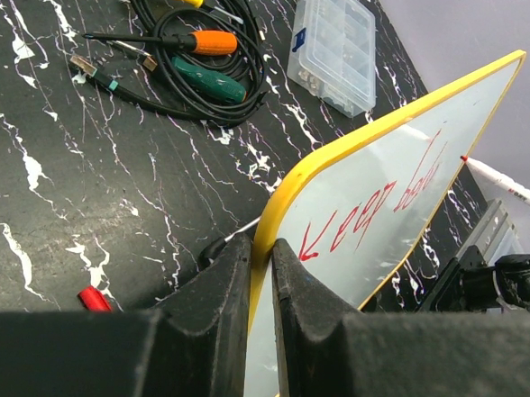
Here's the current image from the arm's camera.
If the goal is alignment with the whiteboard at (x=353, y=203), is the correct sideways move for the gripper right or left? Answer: right
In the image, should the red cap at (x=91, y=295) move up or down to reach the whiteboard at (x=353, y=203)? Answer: up
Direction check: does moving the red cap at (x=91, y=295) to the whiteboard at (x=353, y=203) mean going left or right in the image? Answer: right
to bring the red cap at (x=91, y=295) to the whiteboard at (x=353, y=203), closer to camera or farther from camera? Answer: closer
